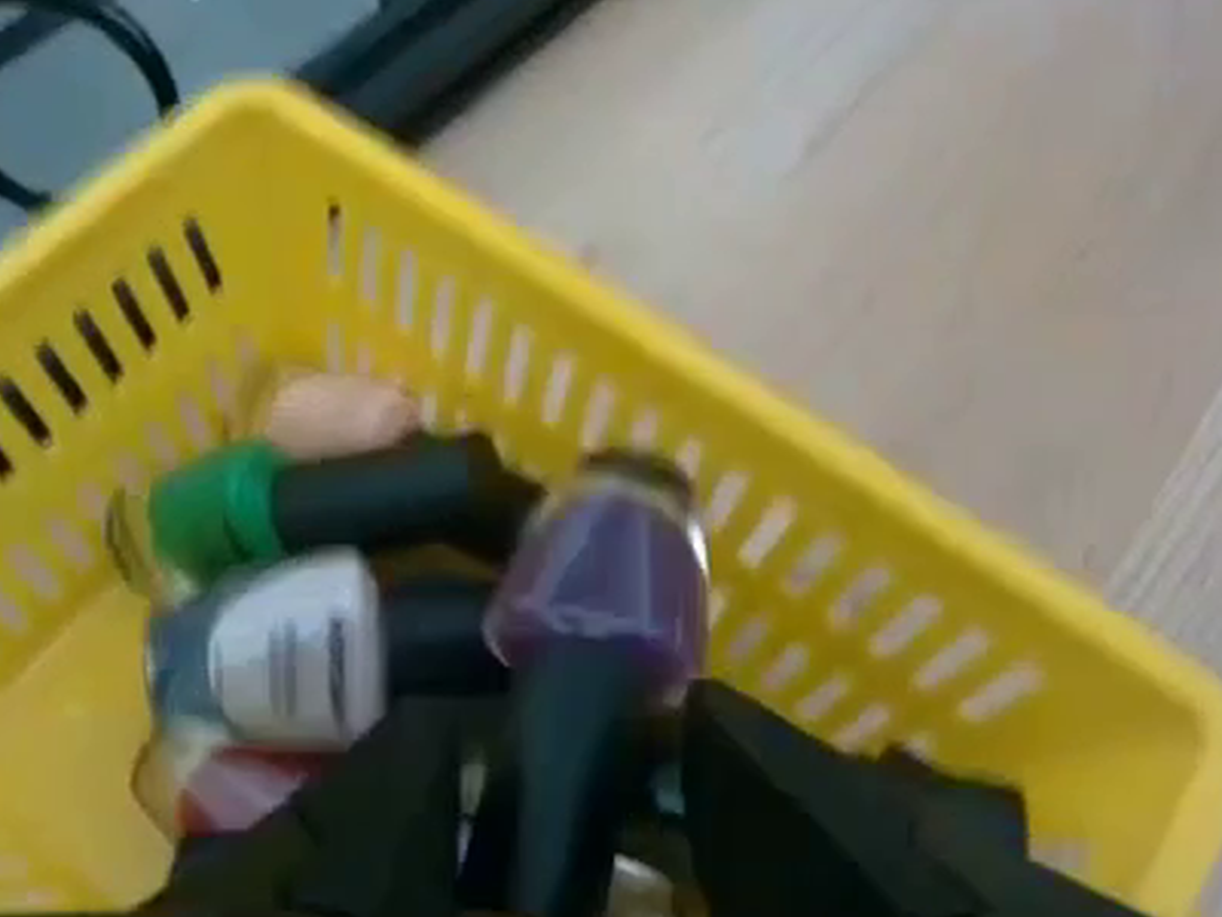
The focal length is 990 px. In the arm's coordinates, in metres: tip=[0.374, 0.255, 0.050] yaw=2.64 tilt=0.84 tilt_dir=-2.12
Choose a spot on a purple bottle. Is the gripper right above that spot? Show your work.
Purple bottle: at (591, 622)
Where the gripper would land: (562, 727)
Error right in the picture ~ 0.004 m
Error up in the picture ~ 0.013 m
Picture right, in the arm's axes = (cos(yaw), sin(yaw)) = (cos(2.64), sin(2.64)) = (-0.877, 0.481)
Picture up, in the arm's axes = (-sin(yaw), cos(yaw)) = (-0.481, -0.877)
Move = error right * picture right + error up * picture up = 0.004 * (-0.877, 0.481) + 0.013 * (-0.481, -0.877) = (-0.010, -0.009) m
Target = tip + move = (0.374, 0.255) + (-0.010, -0.009) = (0.364, 0.246) m
Length of the move = sqrt((-0.010)**2 + (-0.009)**2) = 0.013 m
Lined up (within 0.02 m)? 0.013 < 0.02, so yes
